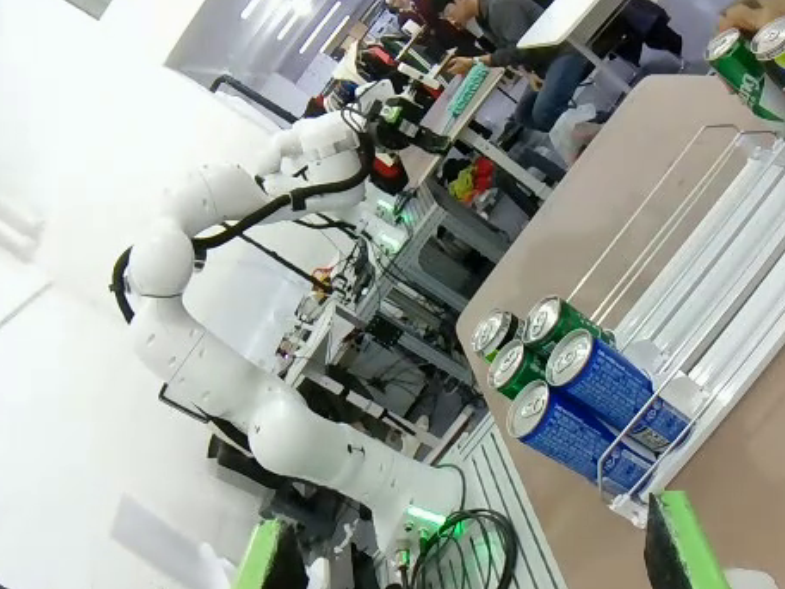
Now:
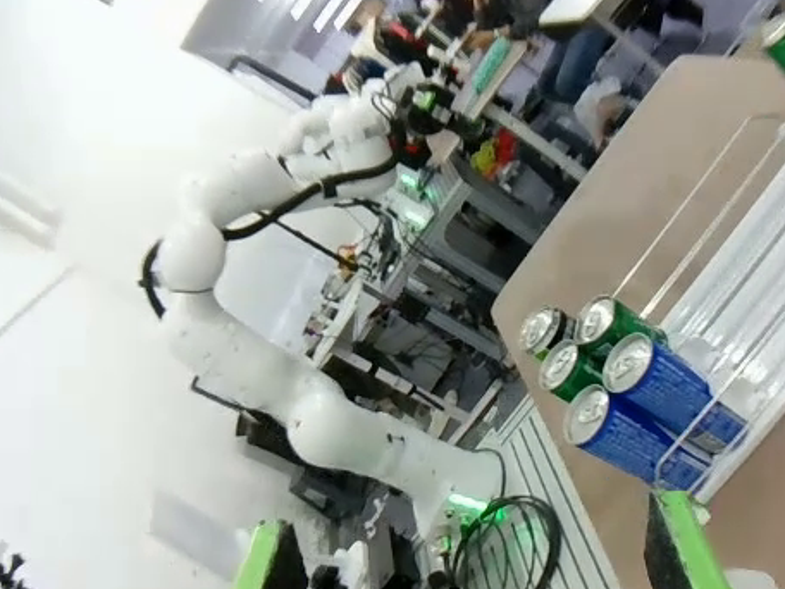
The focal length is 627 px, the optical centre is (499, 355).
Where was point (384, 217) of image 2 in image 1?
[360, 241]
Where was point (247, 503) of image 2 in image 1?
[215, 521]
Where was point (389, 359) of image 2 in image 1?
[362, 383]
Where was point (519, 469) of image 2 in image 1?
[479, 483]
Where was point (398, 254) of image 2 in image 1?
[372, 277]
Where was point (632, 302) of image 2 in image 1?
[583, 306]
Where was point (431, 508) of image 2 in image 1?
[390, 521]
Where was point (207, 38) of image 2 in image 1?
[191, 57]
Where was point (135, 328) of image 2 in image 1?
[108, 342]
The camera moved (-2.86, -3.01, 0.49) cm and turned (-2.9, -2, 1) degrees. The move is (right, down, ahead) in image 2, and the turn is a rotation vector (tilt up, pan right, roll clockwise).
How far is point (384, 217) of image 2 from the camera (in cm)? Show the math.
Same point in image 1: (360, 241)
Lens distortion: small
Corrected for the turn = (360, 241) rotated by (2.9, 2, -1) degrees = (379, 211)
Parallax in y = 211 − 217 = -6 px, too small to triangulate
Estimated depth ≈ 277.4 cm
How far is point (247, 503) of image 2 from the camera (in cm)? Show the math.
Same point in image 1: (215, 521)
Lens distortion: too large to triangulate
Estimated depth ≈ 334.1 cm
